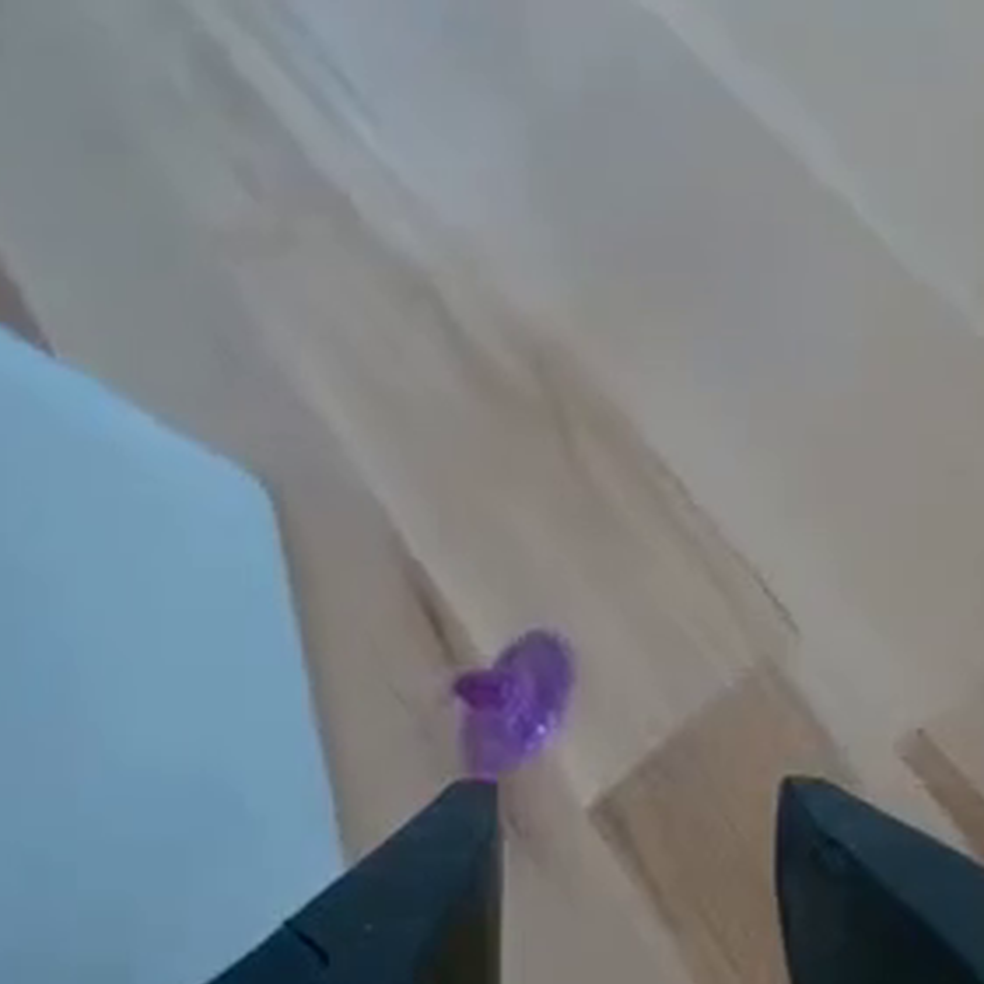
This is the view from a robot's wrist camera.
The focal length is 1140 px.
What's the tiny purple trinket's width?
Answer:
1.6 cm
Longest visible extent of the tiny purple trinket?
Answer:
2.3 cm
